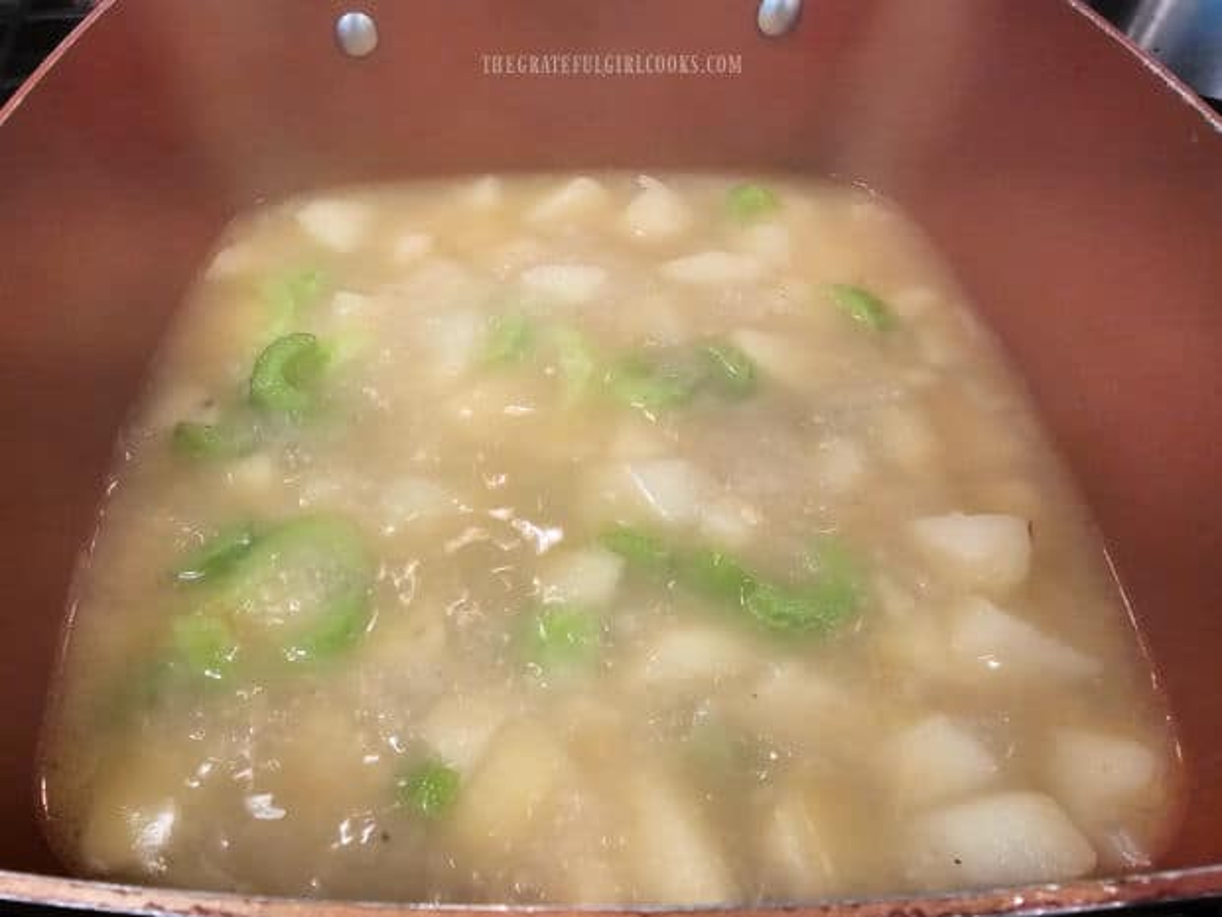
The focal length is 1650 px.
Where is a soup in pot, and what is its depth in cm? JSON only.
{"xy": [596, 568], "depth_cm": 34.3}
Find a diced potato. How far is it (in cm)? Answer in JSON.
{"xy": [996, 843], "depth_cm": 30.3}
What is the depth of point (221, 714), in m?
0.321
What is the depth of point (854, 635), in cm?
33.7
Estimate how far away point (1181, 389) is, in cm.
34.1
